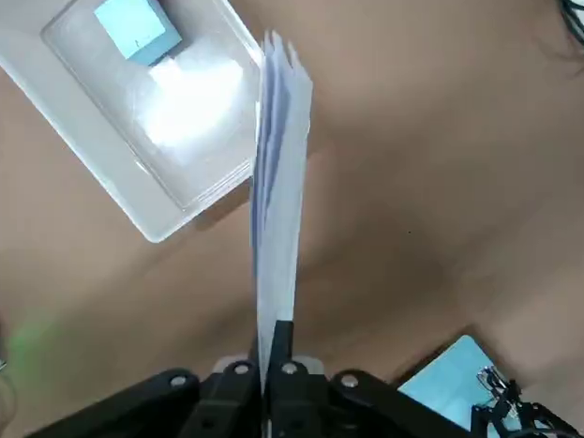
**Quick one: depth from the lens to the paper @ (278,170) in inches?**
About 6in.

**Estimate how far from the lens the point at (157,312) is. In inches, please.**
About 23in.

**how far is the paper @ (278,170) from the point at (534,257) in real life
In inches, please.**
About 21in.

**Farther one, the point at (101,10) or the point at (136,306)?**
The point at (136,306).

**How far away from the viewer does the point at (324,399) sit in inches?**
About 4in.

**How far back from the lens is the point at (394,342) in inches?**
About 23in.

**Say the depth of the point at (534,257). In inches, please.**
About 21in.

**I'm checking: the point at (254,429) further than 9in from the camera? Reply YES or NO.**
NO.

